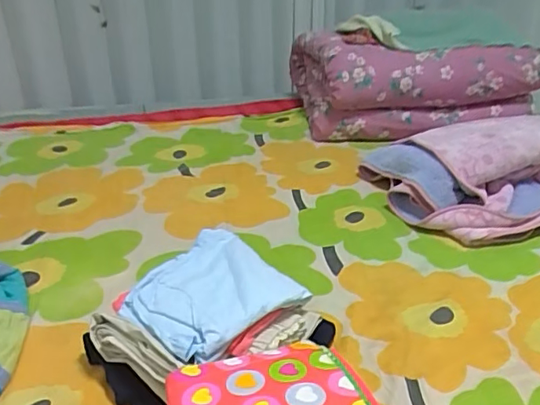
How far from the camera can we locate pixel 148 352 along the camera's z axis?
30.14 inches

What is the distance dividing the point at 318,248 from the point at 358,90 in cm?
46.8

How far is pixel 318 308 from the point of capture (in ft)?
3.12

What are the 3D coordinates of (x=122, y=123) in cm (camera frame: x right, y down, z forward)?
(-46.0, -24.7, 172.4)

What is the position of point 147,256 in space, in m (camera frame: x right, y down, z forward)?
(-0.255, 0.112, 1.150)

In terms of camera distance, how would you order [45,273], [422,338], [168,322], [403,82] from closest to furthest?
[168,322] → [422,338] → [45,273] → [403,82]

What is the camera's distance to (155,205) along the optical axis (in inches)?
53.38

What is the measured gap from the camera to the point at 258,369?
67.6 centimetres

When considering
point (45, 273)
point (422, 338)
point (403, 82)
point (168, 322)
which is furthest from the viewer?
point (403, 82)

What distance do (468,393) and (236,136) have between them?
3.293 ft

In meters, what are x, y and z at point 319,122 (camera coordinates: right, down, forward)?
(0.132, -0.216, 1.477)

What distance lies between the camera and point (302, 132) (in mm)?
1576

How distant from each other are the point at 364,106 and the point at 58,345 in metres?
0.91

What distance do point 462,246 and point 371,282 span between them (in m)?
0.22

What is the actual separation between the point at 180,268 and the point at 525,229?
683mm

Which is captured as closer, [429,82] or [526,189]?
[526,189]

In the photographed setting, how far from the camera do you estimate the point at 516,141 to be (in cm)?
113.3

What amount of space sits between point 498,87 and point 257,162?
0.66m

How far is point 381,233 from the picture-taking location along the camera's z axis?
1147 mm

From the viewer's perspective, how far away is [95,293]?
3.396 feet

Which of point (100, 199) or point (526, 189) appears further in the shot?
point (100, 199)

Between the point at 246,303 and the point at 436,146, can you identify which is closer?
the point at 246,303

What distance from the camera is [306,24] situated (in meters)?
2.15
